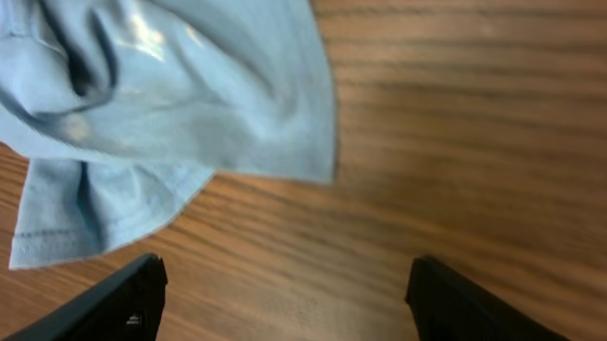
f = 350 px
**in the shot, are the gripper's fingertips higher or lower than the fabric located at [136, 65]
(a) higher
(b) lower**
b

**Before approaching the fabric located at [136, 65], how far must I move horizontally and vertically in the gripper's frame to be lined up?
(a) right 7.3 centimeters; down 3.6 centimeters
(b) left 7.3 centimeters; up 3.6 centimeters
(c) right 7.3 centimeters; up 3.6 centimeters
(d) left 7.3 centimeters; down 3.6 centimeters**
b

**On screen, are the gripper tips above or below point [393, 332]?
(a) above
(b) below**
a

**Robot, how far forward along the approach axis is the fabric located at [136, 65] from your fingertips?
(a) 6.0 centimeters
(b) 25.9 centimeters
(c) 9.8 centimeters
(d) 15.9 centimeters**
c

